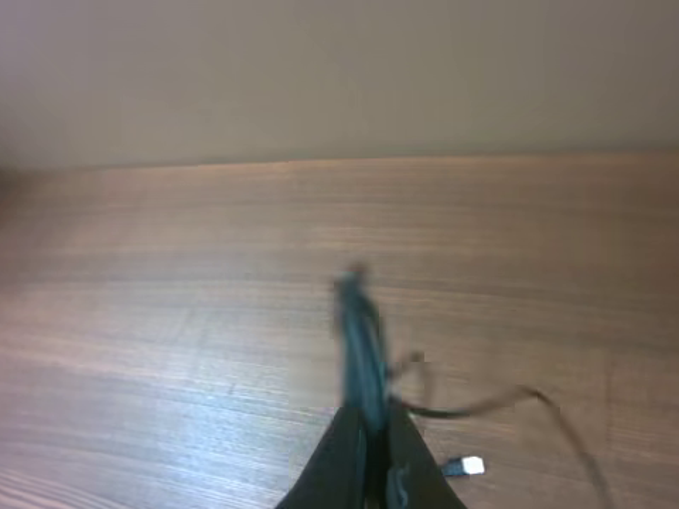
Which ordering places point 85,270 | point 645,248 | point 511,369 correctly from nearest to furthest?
point 511,369 < point 645,248 < point 85,270

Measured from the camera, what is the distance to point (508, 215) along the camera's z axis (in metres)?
0.547

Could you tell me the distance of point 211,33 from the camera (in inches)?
23.86

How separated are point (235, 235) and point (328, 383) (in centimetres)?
28.4

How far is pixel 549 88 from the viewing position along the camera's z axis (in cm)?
54.0

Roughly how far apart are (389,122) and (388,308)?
281 mm

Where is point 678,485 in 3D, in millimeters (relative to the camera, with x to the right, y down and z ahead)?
(264, 180, 335)

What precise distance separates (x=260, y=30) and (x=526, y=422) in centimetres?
54.1

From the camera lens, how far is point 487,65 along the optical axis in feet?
1.775

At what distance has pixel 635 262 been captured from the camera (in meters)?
0.459

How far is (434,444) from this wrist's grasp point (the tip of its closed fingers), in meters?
0.353

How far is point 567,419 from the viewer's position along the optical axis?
38.8cm

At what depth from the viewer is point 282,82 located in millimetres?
640

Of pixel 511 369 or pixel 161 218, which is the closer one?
pixel 511 369

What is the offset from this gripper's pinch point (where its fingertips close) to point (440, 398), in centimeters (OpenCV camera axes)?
(9.1, 10.3, 34.0)

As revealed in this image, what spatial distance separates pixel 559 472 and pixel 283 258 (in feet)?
1.298

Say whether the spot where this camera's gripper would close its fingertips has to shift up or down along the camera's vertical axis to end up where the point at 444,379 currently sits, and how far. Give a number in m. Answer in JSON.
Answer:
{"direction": "down", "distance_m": 0.088}

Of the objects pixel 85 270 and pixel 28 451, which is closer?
pixel 28 451

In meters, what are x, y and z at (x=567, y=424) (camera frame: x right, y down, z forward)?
(0.200, 0.149, 0.385)

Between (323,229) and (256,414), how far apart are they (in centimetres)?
25.3

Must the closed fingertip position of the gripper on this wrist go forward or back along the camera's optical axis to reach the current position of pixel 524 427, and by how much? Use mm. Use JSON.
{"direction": "forward", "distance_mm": 300}

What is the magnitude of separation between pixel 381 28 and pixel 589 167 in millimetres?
310

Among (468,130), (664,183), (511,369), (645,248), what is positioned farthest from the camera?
(468,130)

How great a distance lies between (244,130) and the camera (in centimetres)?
72.8

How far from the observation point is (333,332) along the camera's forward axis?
51.5cm

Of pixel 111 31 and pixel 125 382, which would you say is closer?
pixel 125 382

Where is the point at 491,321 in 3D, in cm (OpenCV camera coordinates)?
(15.9, 7.0, 46.7)
